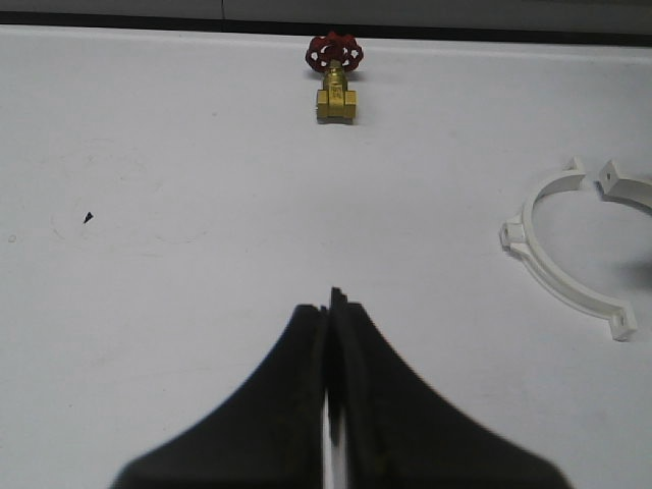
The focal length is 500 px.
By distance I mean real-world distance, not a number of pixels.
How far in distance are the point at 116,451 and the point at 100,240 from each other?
0.146 meters

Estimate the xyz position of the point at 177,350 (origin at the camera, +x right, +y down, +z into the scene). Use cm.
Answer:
(-9.5, 8.2, 31.9)

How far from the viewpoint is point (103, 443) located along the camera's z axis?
28.6 cm

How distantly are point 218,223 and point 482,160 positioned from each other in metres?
0.229

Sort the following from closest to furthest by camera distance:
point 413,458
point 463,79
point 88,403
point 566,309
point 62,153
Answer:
point 413,458 → point 88,403 → point 566,309 → point 62,153 → point 463,79

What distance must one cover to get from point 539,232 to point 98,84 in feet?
1.313

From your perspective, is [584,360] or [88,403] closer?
[88,403]

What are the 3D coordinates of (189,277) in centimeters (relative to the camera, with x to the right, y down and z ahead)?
(-9.5, 3.9, 34.9)

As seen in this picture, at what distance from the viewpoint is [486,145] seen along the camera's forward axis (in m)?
0.443

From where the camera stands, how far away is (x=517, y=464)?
0.061 meters

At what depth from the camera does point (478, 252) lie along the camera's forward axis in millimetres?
377

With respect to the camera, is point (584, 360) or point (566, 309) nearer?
point (584, 360)

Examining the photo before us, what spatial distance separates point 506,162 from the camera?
0.432 meters

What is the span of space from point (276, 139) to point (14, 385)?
0.843ft

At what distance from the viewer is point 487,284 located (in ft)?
1.184

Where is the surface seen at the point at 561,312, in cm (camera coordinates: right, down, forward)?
(16.4, 6.3, 35.2)

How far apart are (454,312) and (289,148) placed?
191 millimetres

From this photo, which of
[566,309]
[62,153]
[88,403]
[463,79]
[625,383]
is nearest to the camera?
[88,403]

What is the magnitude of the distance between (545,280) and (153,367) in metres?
0.273

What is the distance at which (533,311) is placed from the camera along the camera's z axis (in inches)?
13.82

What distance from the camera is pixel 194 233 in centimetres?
37.0

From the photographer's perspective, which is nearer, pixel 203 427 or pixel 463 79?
pixel 203 427

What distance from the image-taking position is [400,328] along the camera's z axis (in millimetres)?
337
